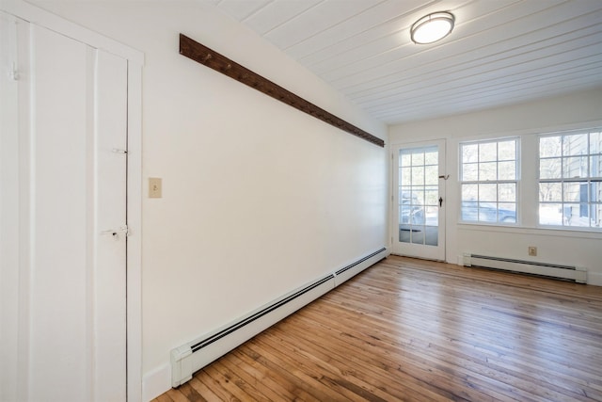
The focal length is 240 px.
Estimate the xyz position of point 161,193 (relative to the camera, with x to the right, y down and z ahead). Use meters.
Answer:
(-0.85, -0.05, 1.48)

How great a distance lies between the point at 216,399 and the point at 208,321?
464 mm

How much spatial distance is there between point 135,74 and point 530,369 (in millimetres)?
3174

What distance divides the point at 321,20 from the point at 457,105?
293cm

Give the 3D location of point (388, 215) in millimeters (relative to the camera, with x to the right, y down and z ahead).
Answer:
(1758, 282, 4859)

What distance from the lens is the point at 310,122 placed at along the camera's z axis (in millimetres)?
2727

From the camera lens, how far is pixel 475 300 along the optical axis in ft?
9.11

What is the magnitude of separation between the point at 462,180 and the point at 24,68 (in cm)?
512

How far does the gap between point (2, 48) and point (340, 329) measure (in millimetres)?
2682

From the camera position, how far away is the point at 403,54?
2348mm

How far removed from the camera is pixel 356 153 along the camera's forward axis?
144 inches

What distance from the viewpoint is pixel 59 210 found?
1.14 m

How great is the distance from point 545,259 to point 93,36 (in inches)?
216

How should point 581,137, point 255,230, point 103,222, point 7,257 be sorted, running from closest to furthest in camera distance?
point 7,257, point 103,222, point 255,230, point 581,137

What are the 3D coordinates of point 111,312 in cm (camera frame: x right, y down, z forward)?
(-101, 59, 130)

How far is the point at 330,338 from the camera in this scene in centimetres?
207

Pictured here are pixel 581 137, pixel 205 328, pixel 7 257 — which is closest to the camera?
pixel 7 257

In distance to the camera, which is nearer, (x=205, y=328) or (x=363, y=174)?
(x=205, y=328)

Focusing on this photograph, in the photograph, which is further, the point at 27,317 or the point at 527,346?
the point at 527,346

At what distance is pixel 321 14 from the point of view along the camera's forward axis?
183 centimetres

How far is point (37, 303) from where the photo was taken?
1.08 m

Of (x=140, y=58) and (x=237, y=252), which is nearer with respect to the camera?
(x=140, y=58)

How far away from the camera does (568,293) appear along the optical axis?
2998 mm
